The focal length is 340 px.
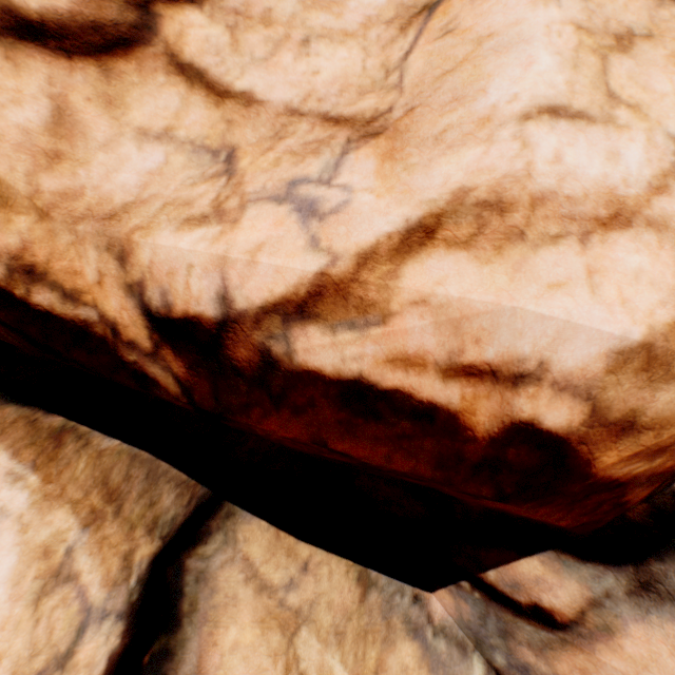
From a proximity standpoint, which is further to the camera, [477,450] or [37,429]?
[37,429]

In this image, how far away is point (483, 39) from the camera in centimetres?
283

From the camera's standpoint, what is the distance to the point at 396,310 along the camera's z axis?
2152 millimetres

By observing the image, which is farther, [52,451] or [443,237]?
[52,451]

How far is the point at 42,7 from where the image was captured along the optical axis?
2.71 meters

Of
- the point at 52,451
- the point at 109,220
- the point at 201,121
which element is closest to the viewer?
the point at 109,220

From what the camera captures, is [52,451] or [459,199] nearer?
[459,199]

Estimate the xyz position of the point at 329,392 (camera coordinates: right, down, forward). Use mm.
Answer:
(-59, 412, 2510)

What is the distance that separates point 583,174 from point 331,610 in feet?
15.8

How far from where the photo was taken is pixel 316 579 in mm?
4102

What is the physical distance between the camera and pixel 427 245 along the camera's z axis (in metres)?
2.22

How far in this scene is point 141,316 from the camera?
2791 millimetres

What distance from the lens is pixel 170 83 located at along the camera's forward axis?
2994 millimetres

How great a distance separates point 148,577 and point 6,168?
4.08 metres

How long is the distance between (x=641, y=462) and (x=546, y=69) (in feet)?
9.62

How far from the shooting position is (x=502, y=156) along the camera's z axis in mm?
2334

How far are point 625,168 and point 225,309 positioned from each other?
3004 millimetres

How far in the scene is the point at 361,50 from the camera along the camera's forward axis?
3.30 meters

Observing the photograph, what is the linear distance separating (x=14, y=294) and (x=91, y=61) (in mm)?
2058

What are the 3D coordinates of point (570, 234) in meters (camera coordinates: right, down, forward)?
(1.46, -0.64, 2.12)

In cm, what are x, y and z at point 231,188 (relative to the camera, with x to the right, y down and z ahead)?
(-87, -122, 276)

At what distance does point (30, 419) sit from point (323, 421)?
354 centimetres

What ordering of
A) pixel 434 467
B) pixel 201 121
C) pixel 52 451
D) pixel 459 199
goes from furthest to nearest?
pixel 52 451, pixel 201 121, pixel 434 467, pixel 459 199
